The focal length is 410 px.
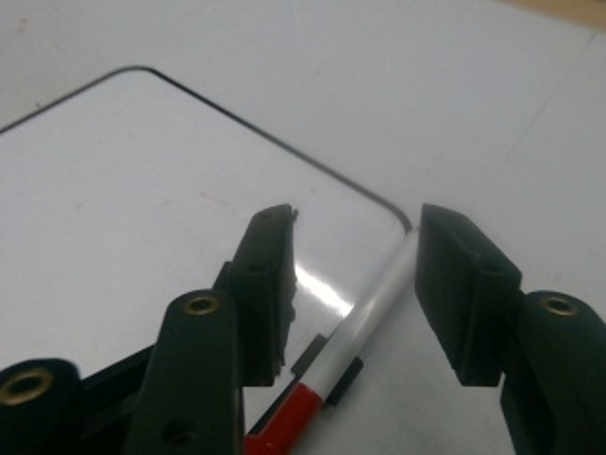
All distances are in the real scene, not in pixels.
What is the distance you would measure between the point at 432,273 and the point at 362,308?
6.0 centimetres

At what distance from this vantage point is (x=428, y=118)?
0.22m

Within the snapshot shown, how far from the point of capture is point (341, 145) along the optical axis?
208 millimetres

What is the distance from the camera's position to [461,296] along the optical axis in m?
0.08

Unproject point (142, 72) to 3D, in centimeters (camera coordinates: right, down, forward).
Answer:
(-9.4, -9.1, 24.7)

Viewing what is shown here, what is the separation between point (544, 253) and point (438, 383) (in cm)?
7.4

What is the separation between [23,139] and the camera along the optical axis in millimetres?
214

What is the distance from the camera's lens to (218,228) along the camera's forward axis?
6.87 inches

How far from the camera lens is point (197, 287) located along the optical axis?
15.8 centimetres

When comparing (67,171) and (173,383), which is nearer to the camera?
(173,383)

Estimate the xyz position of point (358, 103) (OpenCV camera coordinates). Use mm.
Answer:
(31, -69, 227)

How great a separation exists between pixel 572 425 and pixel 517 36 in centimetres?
28.5

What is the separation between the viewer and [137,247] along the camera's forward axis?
6.70 inches

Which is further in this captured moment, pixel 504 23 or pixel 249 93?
pixel 504 23

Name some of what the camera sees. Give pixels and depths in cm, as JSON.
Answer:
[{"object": "marker", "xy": [368, 317], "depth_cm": 14.7}]

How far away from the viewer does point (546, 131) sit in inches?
8.22

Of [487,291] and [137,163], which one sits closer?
[487,291]
